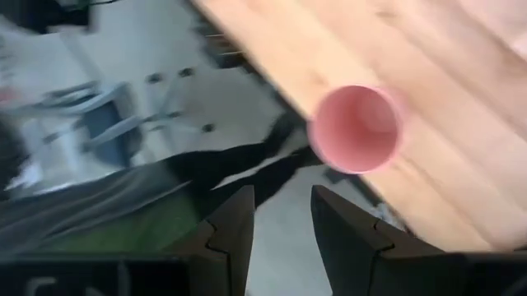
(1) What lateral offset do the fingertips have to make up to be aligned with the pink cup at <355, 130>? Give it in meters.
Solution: Right 0.095 m
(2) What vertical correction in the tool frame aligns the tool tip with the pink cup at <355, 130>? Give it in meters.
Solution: Down 0.029 m
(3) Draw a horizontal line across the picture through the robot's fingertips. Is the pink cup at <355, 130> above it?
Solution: Yes
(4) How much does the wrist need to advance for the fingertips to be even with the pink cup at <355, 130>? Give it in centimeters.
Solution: 19.5 cm
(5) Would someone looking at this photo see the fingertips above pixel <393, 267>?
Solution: Yes
